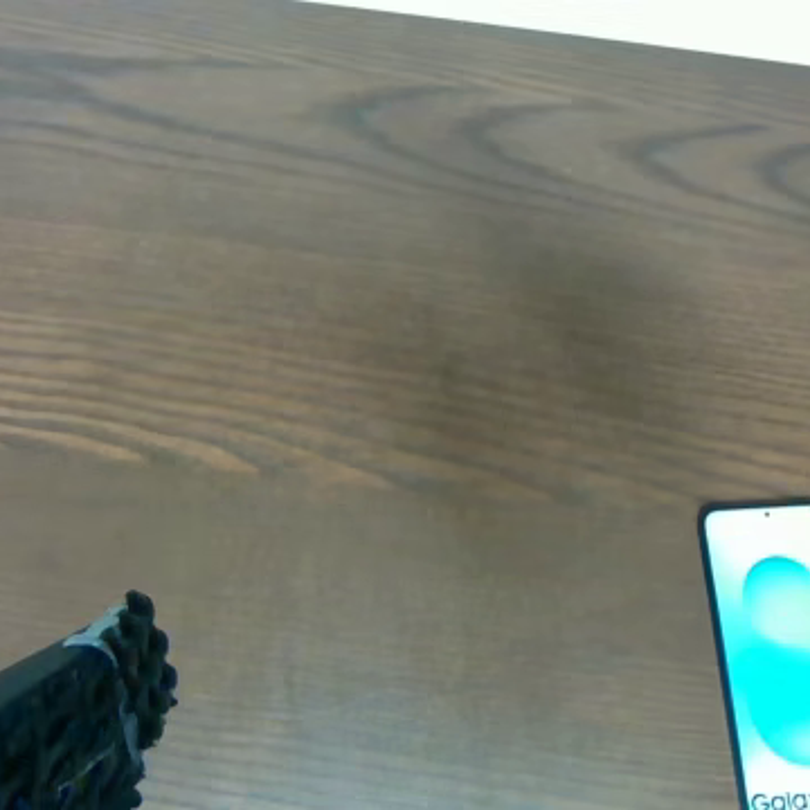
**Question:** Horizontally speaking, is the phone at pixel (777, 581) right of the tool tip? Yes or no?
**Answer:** Yes

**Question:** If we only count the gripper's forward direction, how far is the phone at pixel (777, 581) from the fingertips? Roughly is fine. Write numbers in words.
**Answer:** Twenty-four centimetres

